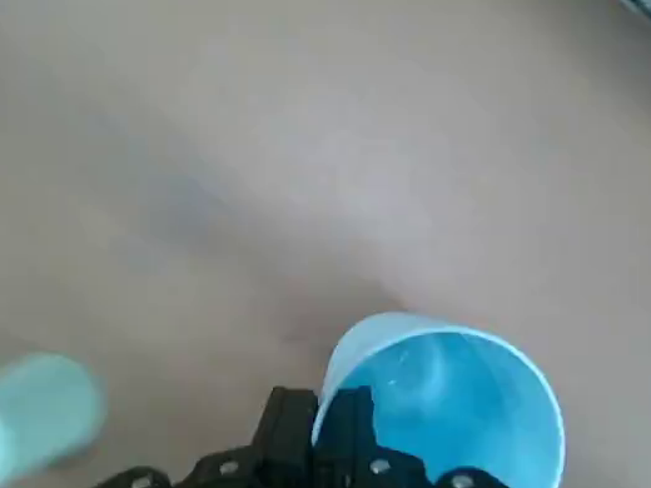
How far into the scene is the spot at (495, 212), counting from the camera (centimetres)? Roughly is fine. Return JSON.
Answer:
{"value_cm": 33}
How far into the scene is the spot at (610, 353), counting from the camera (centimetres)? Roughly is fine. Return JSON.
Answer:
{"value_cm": 33}
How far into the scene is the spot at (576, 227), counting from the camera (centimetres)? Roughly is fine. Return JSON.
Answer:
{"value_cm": 33}
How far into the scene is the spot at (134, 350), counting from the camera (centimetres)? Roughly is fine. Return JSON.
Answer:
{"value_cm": 36}
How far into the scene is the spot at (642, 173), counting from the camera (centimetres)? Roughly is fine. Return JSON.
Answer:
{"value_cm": 32}
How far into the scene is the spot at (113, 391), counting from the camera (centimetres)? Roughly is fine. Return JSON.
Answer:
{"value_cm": 36}
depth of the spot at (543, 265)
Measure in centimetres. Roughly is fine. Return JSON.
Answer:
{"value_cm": 33}
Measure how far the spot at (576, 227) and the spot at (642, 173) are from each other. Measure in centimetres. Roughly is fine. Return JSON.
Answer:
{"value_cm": 6}
